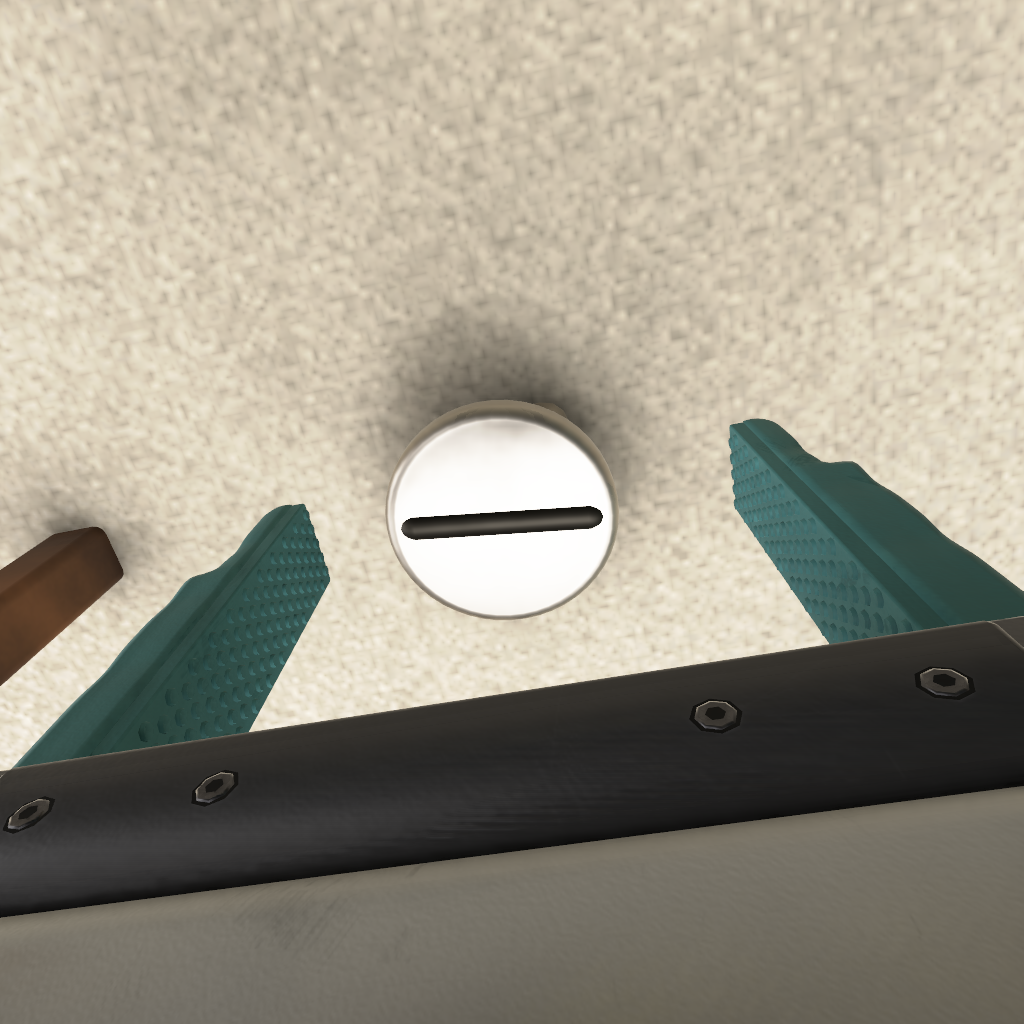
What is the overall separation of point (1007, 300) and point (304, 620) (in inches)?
9.59

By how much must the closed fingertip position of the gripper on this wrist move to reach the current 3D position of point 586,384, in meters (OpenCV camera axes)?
(0.024, -0.043, 0.062)

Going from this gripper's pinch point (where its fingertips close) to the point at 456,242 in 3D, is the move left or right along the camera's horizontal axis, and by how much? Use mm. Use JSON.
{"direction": "left", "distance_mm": 20}

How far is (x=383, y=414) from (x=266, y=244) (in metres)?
0.07

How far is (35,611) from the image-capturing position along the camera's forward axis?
234 millimetres

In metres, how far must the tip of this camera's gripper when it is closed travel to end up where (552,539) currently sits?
0.04

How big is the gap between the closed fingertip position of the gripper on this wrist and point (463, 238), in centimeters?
10.0

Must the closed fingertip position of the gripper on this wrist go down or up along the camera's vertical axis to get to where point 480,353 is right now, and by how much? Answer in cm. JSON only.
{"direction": "up", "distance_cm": 5.3}

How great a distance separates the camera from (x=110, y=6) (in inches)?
8.15

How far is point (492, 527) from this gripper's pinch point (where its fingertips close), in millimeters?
39

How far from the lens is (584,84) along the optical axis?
212mm

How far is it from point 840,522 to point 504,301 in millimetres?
151

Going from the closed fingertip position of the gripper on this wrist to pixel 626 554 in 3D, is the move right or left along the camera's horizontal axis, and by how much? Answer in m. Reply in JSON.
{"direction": "right", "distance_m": 0.043}

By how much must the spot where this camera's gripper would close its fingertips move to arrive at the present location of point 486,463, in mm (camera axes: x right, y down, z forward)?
(-10, -13, 32)

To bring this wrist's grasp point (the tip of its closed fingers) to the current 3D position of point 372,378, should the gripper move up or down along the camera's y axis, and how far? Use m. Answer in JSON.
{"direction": "up", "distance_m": 0.046}

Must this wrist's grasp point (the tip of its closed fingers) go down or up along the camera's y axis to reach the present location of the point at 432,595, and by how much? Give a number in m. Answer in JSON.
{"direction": "down", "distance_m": 0.030}

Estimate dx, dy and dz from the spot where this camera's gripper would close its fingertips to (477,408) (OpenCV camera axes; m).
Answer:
(-0.012, -0.030, 0.027)

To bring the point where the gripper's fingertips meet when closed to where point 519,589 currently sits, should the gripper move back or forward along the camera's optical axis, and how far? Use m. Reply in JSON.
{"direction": "forward", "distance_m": 0.049}

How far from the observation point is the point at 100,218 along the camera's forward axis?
230 mm

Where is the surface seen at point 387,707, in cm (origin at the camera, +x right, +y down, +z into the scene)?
(-5.4, 8.5, 30.4)
